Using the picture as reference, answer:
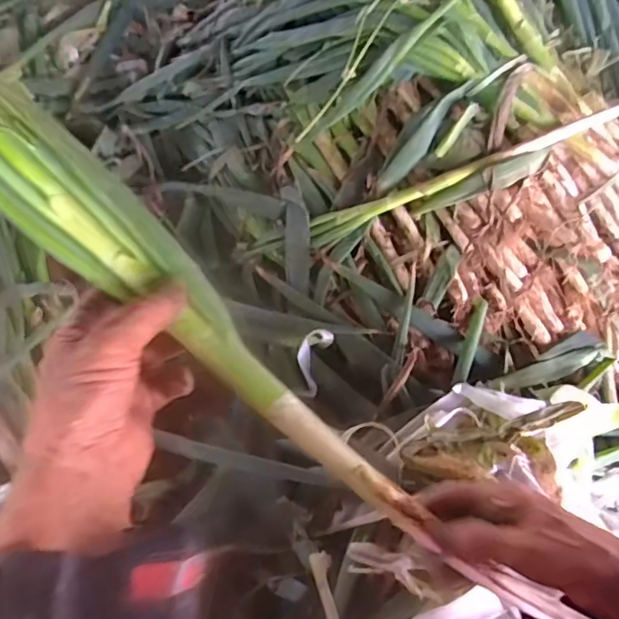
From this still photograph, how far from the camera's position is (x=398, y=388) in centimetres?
84.8

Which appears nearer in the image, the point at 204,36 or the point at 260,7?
the point at 260,7

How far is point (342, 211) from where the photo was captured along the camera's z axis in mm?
1002

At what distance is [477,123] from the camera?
0.96 m

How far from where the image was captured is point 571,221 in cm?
94.4

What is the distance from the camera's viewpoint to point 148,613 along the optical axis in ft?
0.73

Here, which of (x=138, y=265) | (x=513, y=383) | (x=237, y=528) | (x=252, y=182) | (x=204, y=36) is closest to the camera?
(x=138, y=265)

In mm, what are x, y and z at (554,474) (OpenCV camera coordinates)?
(329, 223, 727)

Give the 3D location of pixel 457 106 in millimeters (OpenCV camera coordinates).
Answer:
(255, -346, 969)

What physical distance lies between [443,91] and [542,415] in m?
0.57

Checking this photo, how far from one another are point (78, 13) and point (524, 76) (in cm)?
113.4

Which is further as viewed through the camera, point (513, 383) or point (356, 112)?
point (356, 112)

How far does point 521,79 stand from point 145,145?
2.619 feet

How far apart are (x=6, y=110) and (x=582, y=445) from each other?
80.9 centimetres

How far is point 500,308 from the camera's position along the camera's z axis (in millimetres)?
934

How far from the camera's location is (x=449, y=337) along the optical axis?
909 millimetres

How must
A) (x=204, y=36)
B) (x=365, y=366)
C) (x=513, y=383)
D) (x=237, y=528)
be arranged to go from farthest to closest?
(x=204, y=36), (x=365, y=366), (x=513, y=383), (x=237, y=528)

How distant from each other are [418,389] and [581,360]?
0.906 ft

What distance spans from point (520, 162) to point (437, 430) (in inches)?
18.28

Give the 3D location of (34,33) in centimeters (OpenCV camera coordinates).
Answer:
(-66.6, -66.7, 139.8)

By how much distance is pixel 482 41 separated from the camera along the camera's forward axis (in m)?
0.96

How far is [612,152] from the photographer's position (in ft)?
3.09

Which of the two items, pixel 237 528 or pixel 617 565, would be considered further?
pixel 237 528
